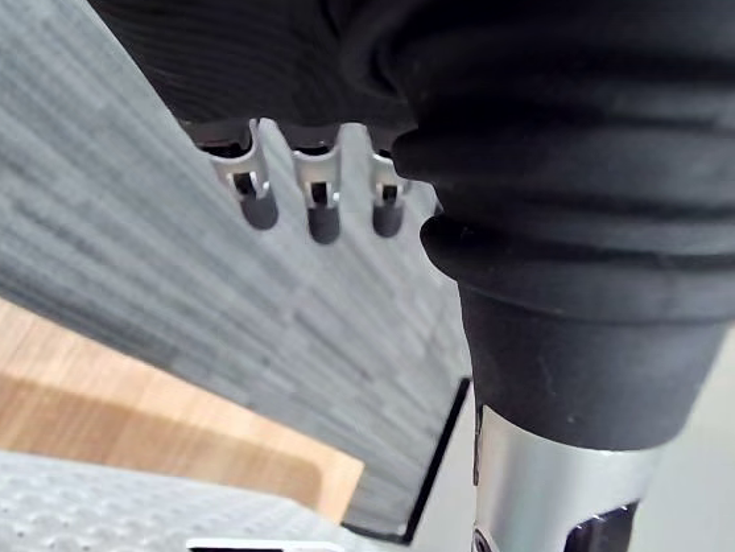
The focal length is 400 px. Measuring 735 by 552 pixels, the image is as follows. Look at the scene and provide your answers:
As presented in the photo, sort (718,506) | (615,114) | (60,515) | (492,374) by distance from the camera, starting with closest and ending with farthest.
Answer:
1. (615,114)
2. (492,374)
3. (60,515)
4. (718,506)

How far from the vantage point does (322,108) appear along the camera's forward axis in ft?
0.306

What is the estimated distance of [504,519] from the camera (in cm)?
8.3

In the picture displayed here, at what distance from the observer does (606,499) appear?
6.7cm

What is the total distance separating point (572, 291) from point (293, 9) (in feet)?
0.209

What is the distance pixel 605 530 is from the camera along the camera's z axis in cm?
7.6

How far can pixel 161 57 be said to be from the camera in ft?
0.283

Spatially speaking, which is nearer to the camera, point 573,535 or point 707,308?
point 707,308

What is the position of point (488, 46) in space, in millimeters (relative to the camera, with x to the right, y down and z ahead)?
(15, -29, 53)

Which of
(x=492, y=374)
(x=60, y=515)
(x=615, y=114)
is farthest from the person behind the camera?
(x=60, y=515)

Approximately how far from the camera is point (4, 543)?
108 mm

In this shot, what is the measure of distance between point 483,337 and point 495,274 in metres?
0.016

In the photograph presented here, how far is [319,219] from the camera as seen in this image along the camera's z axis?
0.205 m

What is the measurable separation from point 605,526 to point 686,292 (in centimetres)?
5.1

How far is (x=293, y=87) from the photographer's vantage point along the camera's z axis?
3.53 inches

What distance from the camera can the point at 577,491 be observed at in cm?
6.6

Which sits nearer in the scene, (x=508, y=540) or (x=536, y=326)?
(x=536, y=326)

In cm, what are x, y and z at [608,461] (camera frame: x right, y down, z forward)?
(3.8, 2.9, 6.1)

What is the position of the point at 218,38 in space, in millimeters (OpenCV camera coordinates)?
(-28, -44, 79)

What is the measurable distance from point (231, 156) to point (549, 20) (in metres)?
0.121

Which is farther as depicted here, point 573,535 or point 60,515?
point 60,515

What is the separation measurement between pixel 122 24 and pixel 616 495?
0.410ft

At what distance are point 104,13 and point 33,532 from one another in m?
0.143
